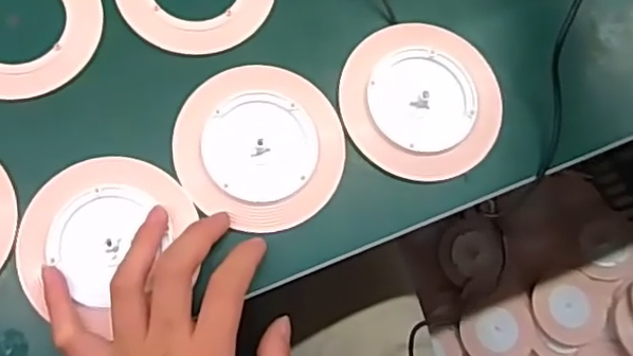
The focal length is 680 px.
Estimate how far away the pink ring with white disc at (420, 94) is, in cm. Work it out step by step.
Edge pixels: (337, 105), (503, 105)
Actual size ~ 10.4 cm
Apparent size = 503 - 337 = 166 px
Distance = focal length * actual size / apparent size = 680 * 10.4 / 166 = 42.6 cm
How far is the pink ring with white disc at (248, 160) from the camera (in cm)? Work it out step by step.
Edge pixels: (171, 150), (346, 150)
Actual size ~ 10.5 cm
Apparent size = 346 - 171 = 175 px
Distance = focal length * actual size / apparent size = 680 * 10.5 / 175 = 40.8 cm
